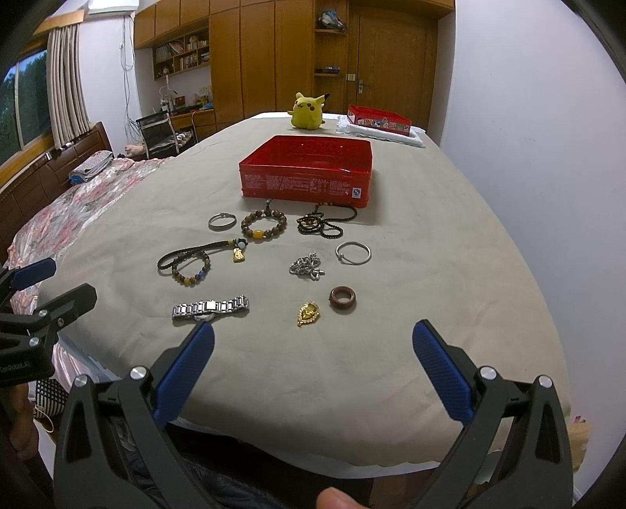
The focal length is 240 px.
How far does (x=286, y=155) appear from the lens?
23.24 inches

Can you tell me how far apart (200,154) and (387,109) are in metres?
2.505

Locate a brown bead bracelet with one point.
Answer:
(263, 228)

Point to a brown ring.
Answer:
(343,299)

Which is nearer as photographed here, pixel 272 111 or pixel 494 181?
pixel 494 181

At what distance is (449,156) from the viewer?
5.914ft

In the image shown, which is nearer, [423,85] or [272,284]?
[272,284]

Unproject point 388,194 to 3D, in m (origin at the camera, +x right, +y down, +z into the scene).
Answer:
(0.154, -0.129, 0.466)

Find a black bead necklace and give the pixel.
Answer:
(322,225)

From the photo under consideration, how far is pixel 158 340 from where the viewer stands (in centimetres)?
21.8

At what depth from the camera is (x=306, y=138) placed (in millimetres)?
559

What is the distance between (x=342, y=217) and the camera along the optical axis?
0.394 m

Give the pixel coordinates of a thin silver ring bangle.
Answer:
[353,253]

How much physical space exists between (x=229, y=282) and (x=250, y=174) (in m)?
0.225

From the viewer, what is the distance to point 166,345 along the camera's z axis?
8.48 inches

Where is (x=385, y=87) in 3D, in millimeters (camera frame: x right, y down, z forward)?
(833, -1948, 2171)

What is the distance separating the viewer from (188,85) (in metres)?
2.338

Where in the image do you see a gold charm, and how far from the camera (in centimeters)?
[238, 256], 31.7 centimeters

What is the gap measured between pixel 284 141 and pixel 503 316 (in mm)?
603

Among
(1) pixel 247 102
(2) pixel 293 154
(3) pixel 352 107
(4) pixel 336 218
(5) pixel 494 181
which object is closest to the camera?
(4) pixel 336 218

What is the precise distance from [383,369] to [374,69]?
9.696ft

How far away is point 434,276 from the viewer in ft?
0.972

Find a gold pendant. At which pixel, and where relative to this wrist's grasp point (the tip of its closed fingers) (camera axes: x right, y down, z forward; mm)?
(308, 313), offset (-6, 24, 122)
